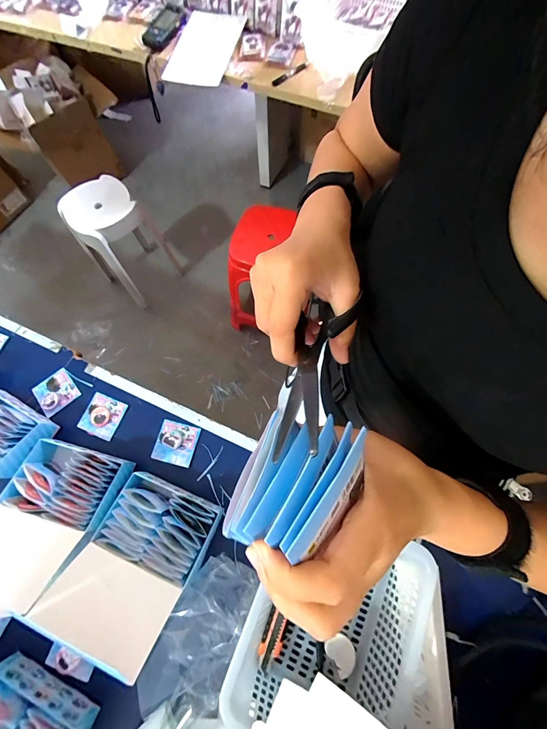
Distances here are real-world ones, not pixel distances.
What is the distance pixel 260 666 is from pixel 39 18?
1.94 meters

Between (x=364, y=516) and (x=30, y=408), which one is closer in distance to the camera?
(x=364, y=516)

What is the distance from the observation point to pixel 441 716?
1.183ft

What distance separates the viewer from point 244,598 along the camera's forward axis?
438mm

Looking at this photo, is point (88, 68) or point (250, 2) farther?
point (88, 68)

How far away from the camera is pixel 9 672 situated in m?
0.41

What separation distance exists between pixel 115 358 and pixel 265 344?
0.67 metres

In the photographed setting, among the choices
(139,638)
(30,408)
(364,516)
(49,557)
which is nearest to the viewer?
(364,516)

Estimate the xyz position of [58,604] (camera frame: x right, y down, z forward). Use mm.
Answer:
(-254, 282, 357)

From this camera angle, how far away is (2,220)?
70.18 inches

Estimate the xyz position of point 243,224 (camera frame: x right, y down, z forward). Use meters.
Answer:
(-0.102, -0.472, 1.018)

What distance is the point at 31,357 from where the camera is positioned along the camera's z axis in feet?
1.96

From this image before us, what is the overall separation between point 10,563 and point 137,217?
1147 mm

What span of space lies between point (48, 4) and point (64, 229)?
3.155 ft

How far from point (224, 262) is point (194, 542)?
1.44m

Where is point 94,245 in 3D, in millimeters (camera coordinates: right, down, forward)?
(-698, -463, 1179)

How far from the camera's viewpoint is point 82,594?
1.212 ft

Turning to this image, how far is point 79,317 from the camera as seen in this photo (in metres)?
1.42

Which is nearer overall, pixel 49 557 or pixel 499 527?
pixel 499 527

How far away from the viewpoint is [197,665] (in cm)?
40.5

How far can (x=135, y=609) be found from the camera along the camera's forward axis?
0.37m

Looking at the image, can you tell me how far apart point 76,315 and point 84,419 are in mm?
1091

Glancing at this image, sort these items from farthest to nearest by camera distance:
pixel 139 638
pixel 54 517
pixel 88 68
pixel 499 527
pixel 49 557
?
pixel 88 68
pixel 54 517
pixel 49 557
pixel 139 638
pixel 499 527
